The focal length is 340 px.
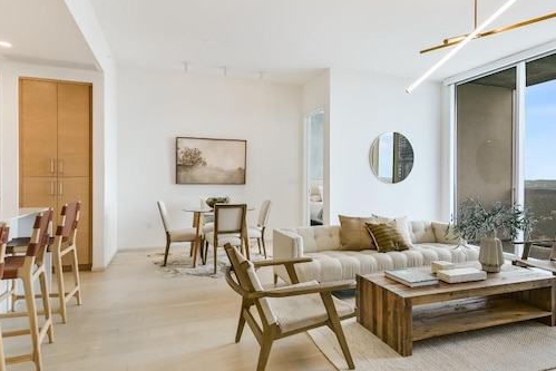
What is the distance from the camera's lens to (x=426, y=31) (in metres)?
4.09

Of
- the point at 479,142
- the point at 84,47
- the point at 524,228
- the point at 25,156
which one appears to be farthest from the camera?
the point at 479,142

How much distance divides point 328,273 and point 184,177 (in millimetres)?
3769

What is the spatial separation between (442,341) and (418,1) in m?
3.19

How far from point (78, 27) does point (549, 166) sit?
5.73m

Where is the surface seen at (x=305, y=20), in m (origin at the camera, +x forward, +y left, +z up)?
(3.93, -0.33, 1.91)

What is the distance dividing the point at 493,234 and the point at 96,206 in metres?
4.64

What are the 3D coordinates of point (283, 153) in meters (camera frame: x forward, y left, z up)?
(6.76, -0.13, 0.64)

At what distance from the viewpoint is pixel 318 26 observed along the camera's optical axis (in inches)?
160

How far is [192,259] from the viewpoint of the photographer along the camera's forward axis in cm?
534

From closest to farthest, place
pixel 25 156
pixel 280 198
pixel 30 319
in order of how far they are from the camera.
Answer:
1. pixel 30 319
2. pixel 25 156
3. pixel 280 198

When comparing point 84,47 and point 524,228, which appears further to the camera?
point 84,47

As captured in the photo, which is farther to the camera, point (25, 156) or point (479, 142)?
point (479, 142)

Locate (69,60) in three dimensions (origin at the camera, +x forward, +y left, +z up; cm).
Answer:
(426, 243, 147)

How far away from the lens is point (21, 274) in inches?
91.3

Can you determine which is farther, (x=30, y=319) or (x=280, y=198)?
(x=280, y=198)

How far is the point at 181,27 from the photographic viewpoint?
4.26 meters

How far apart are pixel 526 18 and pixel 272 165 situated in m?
4.48

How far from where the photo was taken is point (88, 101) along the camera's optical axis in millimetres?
4756

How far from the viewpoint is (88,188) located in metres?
4.78

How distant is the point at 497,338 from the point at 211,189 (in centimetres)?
499

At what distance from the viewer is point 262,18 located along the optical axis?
155 inches

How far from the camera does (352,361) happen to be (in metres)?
2.18
